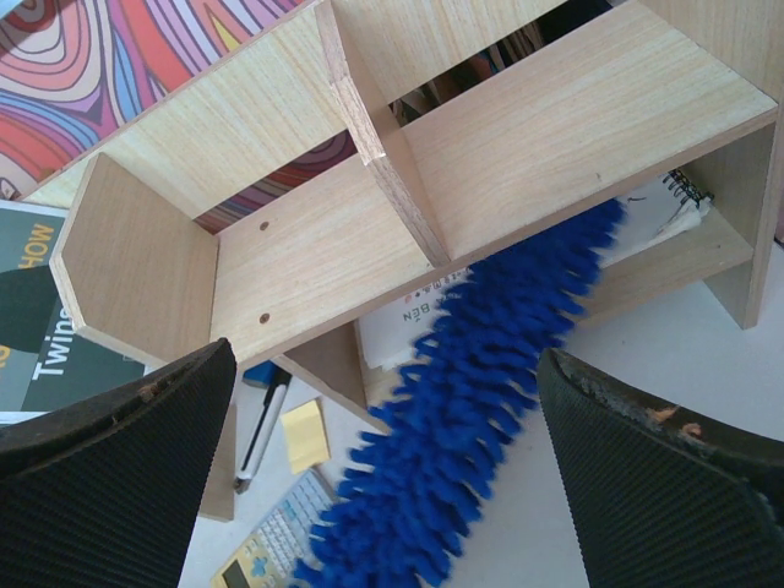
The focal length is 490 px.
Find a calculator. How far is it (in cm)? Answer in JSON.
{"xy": [265, 557], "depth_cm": 50.2}
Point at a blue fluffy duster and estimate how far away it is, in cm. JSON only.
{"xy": [396, 527], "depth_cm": 26.7}
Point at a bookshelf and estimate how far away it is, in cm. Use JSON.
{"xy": [621, 103], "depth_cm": 28.7}
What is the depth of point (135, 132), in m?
0.330
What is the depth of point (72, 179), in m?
0.347
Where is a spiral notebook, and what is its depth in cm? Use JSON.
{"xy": [665, 207], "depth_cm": 35.7}
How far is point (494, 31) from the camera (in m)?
0.321
